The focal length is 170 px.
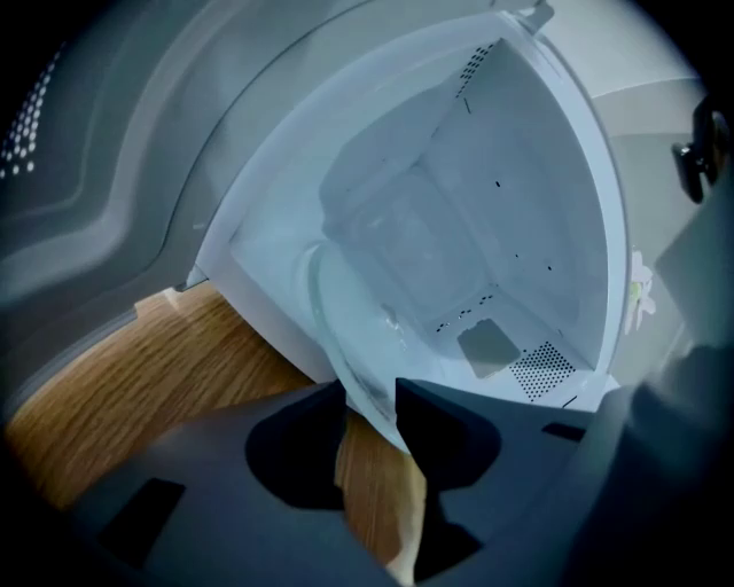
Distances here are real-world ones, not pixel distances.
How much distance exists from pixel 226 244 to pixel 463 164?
0.24 m

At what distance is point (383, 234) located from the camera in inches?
11.66

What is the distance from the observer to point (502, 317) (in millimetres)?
241

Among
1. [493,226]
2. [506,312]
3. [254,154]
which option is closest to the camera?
[254,154]

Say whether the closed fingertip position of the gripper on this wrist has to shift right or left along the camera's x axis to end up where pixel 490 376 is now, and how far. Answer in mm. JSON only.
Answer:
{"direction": "right", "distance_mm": 153}

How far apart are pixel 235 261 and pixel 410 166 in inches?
10.84

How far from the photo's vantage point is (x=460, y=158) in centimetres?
15.4

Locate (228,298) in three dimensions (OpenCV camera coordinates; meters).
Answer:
(-0.078, 0.003, 0.083)

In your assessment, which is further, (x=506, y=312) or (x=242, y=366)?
(x=506, y=312)

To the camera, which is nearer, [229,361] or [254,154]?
[254,154]

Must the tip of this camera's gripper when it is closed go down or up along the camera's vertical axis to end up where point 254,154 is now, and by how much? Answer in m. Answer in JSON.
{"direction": "up", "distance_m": 0.103}

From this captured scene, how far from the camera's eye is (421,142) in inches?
6.23

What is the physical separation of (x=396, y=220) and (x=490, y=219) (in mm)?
148

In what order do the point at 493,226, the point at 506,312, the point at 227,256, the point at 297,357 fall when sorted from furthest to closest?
the point at 506,312 → the point at 493,226 → the point at 297,357 → the point at 227,256

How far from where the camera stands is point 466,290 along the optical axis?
0.32 meters

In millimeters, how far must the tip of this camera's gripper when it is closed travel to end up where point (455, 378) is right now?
179

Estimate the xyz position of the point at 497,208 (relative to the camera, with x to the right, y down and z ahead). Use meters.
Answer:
(0.160, -0.107, 0.172)

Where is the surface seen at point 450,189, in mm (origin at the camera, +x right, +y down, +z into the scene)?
(128, -163, 231)

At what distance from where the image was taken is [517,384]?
0.15m

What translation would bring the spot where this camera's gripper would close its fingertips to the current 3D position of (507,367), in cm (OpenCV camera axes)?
(17.2, 4.1, 6.7)

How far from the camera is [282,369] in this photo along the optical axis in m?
0.11

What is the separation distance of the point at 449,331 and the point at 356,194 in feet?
0.94

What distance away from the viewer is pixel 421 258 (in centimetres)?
30.7

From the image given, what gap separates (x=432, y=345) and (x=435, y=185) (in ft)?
0.93

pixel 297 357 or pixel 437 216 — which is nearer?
pixel 297 357

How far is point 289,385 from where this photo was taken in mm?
106

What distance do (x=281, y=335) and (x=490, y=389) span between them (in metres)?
0.24
